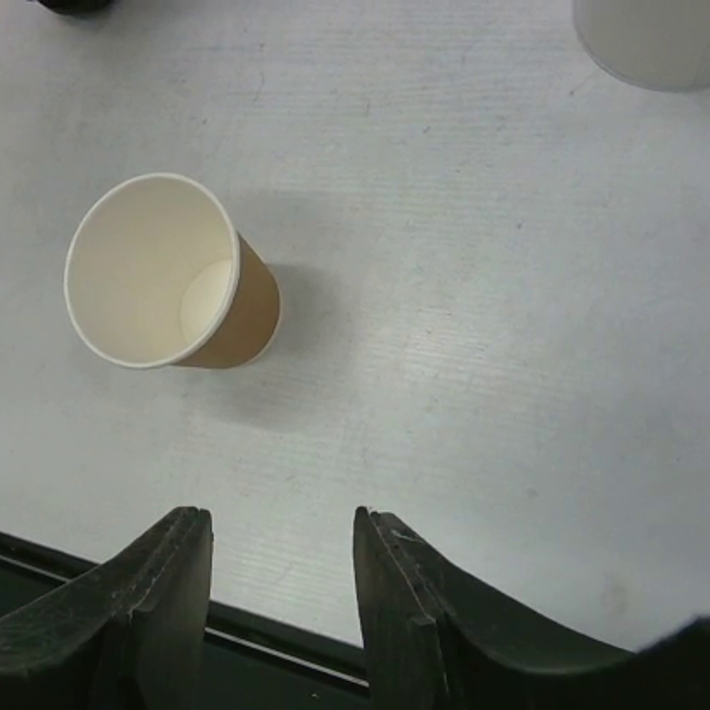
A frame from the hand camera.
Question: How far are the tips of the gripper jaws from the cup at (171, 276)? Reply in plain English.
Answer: 9.9 inches in a straight line.

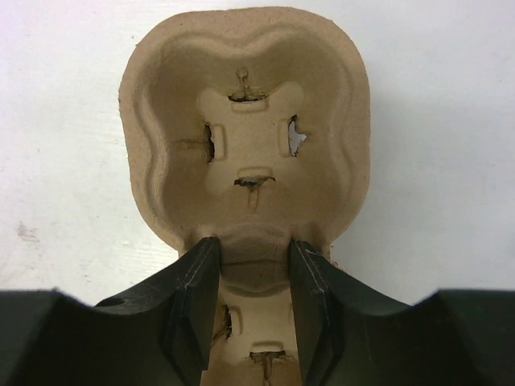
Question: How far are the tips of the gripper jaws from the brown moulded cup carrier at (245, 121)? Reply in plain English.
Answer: 2.3 inches in a straight line.

